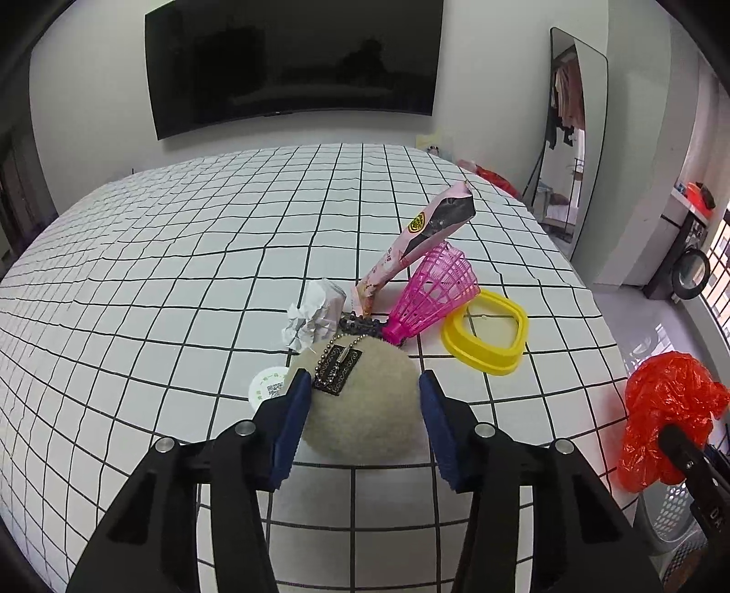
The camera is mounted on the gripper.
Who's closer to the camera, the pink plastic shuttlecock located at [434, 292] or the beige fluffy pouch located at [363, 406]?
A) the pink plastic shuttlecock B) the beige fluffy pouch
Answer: B
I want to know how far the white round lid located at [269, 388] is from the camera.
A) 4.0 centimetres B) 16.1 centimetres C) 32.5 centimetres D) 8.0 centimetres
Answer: B
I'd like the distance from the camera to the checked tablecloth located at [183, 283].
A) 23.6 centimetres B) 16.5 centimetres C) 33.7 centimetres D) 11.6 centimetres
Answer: A
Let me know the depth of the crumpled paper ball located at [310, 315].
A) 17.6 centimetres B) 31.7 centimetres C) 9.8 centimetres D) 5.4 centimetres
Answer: A
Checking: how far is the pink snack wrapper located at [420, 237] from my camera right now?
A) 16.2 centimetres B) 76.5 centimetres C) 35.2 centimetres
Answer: A
